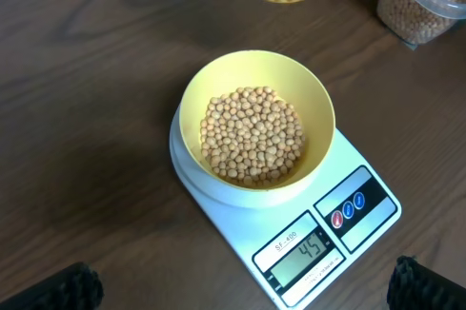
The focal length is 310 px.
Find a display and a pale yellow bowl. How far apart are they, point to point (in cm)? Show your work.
Display: at (311, 248), depth ≈ 27.1 cm
Pale yellow bowl: at (245, 67), depth ≈ 26.6 cm
Difference in the image plane ≈ 16.7 cm
Depth difference = 27.1 − 26.6 = 0.5 cm
Distance = √(difference in the image plane² + depth difference²) = √(16.7² + 0.5²) = 16.7 cm
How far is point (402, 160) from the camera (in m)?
0.329
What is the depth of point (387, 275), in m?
0.287
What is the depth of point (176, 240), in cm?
28.1
